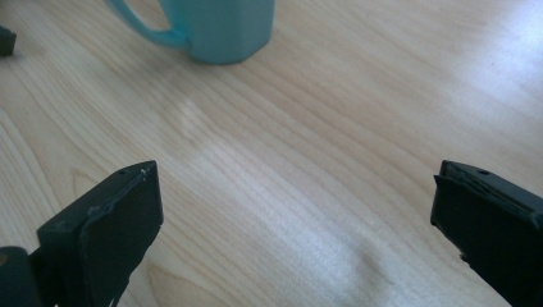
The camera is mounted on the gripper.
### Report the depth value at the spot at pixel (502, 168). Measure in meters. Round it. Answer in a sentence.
The spot at pixel (502, 168) is at a depth of 0.15 meters.

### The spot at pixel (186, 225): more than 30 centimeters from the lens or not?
No.

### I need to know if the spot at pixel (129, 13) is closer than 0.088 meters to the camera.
No.

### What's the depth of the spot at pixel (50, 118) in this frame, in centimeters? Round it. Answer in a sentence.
Looking through the camera, the spot at pixel (50, 118) is about 17 centimeters away.

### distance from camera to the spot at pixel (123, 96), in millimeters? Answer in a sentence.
The estimated depth of the spot at pixel (123, 96) from the camera is 182 millimeters.

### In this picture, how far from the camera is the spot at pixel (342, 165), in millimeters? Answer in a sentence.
The spot at pixel (342, 165) has a depth from the camera of 153 millimeters.

